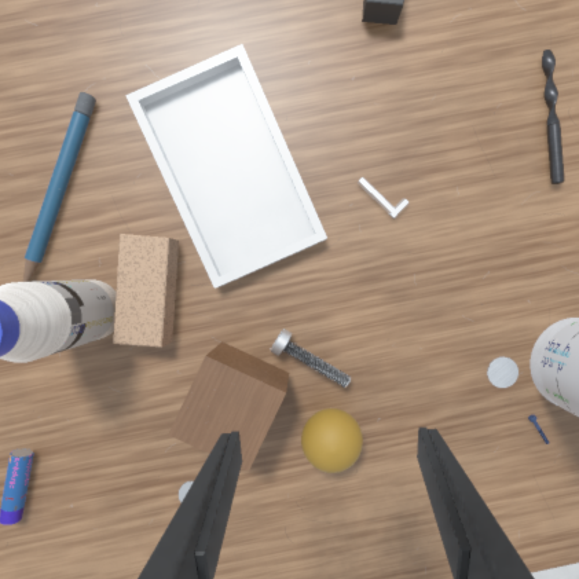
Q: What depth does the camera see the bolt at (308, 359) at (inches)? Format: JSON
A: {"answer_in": 12.2}
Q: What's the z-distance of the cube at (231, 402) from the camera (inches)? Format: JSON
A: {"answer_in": 10.7}
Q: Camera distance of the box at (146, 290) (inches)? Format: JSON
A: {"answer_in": 11.8}
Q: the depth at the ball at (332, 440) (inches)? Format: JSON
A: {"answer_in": 11.1}
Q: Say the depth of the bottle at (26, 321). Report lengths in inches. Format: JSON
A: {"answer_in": 9.0}
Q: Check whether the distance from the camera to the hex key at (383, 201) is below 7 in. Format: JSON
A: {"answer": false}
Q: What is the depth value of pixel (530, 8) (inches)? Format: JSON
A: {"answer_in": 12.1}
